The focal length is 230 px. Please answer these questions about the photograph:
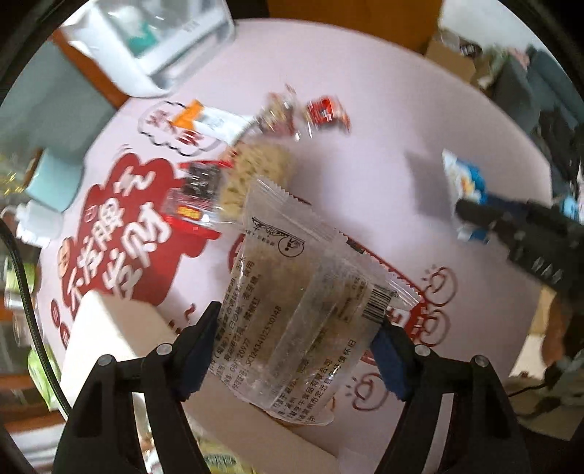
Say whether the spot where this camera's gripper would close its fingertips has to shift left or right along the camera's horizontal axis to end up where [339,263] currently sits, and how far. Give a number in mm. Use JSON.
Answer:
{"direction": "right", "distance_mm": 22}

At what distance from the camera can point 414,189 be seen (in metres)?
0.216

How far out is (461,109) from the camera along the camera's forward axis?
0.755 ft

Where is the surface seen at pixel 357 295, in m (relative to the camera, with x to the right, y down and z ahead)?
(0.030, 0.021, 0.095)

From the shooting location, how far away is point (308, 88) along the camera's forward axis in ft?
0.869

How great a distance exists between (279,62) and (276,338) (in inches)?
16.00

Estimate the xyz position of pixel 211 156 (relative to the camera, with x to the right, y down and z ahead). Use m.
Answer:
(-0.100, -0.115, 0.257)

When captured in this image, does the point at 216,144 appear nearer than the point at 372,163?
No

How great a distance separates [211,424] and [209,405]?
23mm

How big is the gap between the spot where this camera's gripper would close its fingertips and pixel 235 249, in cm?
11.5

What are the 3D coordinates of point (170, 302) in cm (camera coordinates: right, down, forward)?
(-13.4, 6.2, 22.2)

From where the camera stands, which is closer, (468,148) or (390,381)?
(390,381)

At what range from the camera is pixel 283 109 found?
0.227 metres

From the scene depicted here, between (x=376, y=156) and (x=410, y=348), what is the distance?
0.714 ft

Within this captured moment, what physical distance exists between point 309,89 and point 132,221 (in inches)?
12.19

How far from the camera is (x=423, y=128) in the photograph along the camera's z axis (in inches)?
9.05

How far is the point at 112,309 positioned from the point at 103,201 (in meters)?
0.240

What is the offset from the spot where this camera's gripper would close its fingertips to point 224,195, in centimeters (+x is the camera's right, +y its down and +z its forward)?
(-6.5, -8.5, 8.2)

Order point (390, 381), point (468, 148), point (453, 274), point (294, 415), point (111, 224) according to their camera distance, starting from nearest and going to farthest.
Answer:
point (390, 381), point (294, 415), point (453, 274), point (468, 148), point (111, 224)

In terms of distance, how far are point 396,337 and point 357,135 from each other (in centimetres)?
23.5

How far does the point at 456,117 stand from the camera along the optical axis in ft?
0.747

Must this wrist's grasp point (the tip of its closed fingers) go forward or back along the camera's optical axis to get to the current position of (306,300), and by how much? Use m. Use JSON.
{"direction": "back", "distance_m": 0.034}

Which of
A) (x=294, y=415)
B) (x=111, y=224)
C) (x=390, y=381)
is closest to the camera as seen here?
(x=390, y=381)

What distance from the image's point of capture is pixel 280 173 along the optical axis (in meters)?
0.209

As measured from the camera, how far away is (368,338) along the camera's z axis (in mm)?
93

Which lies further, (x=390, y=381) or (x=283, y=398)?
(x=283, y=398)

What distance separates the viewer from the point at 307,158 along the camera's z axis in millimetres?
238
